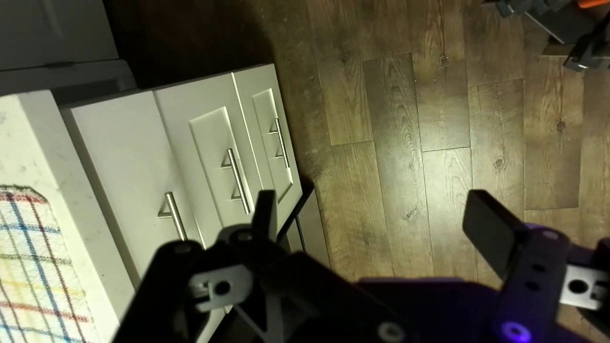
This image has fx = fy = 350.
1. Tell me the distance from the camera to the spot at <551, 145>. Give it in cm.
110.5
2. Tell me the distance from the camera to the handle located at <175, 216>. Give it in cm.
54.2
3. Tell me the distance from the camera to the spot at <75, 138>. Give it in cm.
43.0
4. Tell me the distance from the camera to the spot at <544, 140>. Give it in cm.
110.5
